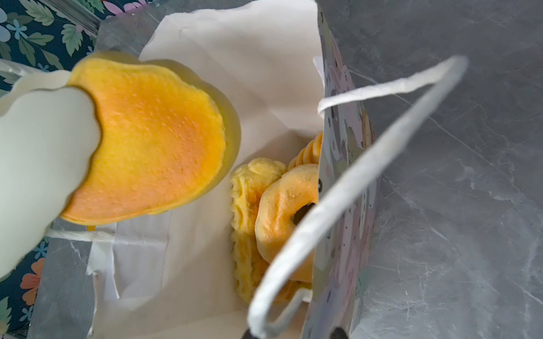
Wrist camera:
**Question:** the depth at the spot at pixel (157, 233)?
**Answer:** 21.7 cm

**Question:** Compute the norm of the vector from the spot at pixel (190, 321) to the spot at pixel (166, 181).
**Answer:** 15.6 cm

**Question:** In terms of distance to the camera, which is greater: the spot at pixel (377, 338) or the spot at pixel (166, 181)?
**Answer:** the spot at pixel (377, 338)

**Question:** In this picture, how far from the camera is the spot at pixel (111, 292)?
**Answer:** 18.3 cm

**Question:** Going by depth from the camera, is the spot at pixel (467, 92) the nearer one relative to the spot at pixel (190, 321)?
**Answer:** no

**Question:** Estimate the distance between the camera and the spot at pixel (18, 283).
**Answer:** 68.0 cm

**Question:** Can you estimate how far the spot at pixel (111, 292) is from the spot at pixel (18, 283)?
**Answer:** 70.4 cm

